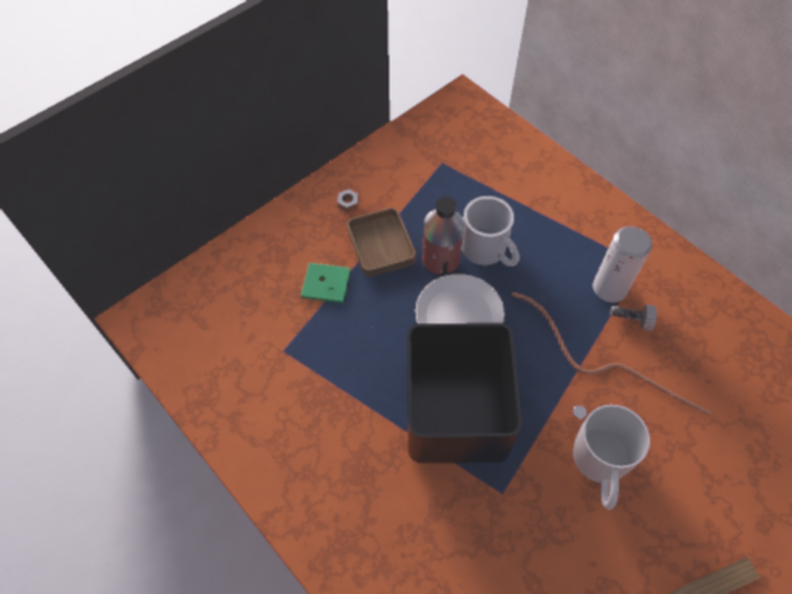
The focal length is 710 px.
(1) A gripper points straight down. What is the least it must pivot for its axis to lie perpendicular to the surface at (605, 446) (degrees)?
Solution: 0
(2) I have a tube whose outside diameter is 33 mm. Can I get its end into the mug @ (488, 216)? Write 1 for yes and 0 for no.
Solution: 1
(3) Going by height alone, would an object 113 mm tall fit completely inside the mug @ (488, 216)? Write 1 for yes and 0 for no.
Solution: 0
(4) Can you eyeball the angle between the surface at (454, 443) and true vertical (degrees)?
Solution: 1
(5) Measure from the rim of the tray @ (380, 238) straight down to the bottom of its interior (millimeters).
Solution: 17
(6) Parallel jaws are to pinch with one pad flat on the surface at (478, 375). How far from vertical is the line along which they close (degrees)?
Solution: 0
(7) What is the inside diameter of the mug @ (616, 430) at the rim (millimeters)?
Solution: 79
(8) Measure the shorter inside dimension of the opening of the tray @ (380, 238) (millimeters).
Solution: 82
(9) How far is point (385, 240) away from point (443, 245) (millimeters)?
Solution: 145
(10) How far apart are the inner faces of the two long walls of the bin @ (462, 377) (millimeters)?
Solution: 133
